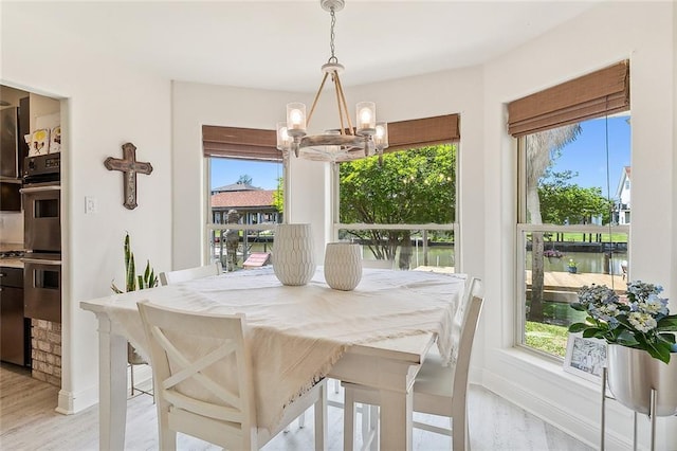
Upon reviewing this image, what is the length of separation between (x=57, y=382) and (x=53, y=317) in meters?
0.55

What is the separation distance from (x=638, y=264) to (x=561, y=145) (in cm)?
94

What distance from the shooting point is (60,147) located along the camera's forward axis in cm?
264

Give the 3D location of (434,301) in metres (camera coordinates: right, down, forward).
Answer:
(0.39, 0.31, 1.60)

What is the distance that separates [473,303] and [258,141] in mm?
2545

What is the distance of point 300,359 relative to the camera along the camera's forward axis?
44.3 inches

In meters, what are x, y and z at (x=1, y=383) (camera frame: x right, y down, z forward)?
(-2.50, 1.17, 2.88)

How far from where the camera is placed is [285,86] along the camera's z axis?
3326mm

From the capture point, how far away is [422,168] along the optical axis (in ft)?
10.7

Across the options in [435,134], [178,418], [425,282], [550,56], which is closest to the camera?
[178,418]

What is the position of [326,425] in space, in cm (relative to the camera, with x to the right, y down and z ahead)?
(-6, 92, 178)

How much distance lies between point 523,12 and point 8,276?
4100 mm

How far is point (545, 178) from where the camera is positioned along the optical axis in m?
2.65

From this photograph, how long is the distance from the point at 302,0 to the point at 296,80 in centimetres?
118

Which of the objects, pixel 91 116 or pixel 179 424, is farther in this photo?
pixel 91 116

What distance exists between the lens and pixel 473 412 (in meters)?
2.46

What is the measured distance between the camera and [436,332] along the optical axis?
1.21 m

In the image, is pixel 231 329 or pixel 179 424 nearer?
pixel 231 329

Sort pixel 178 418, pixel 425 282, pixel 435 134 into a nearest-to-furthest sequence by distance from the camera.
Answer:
pixel 178 418 < pixel 425 282 < pixel 435 134

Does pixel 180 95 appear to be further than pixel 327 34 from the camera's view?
Yes

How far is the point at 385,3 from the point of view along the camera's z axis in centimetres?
208

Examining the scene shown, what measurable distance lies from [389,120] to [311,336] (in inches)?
95.9

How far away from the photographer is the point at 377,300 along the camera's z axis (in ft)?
5.27
